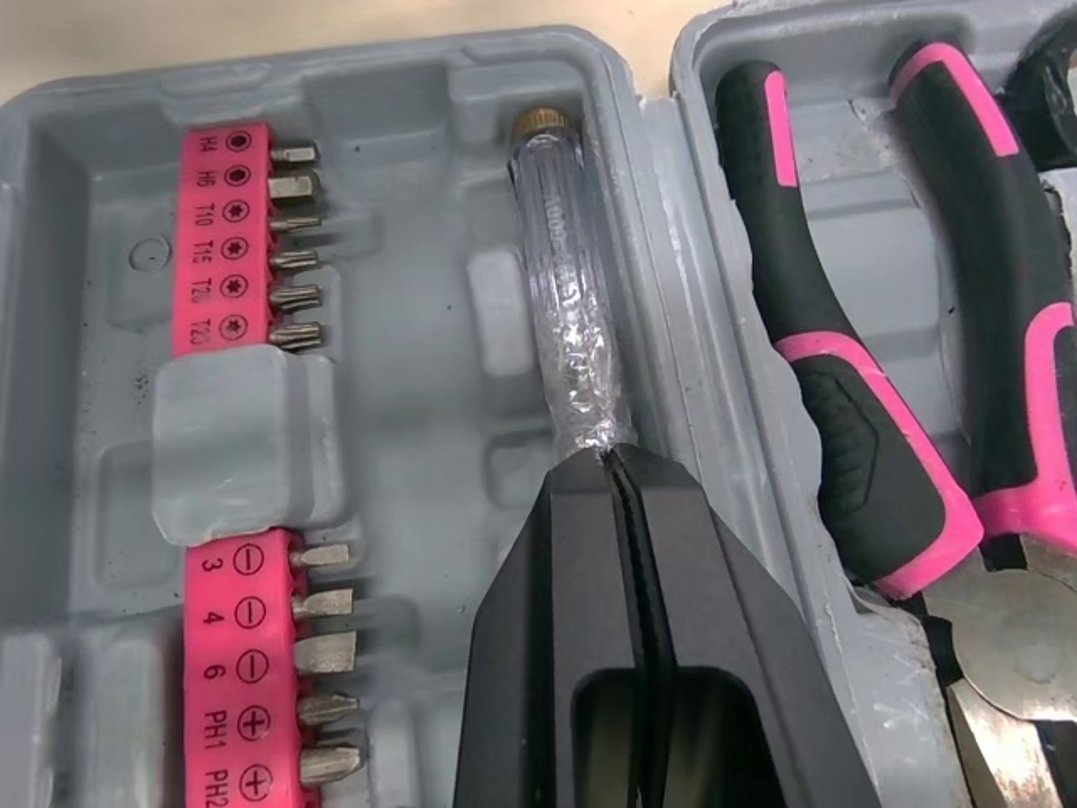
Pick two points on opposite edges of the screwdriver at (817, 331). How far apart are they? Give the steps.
Actual size ~ 9.7 cm
Edge pixels: (715, 98), (928, 583)
Apparent size = sqrt((928 - 715)**2 + (583 - 98)**2) = 530 px
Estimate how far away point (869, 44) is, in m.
0.134
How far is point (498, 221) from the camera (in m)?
0.130
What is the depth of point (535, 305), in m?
0.117
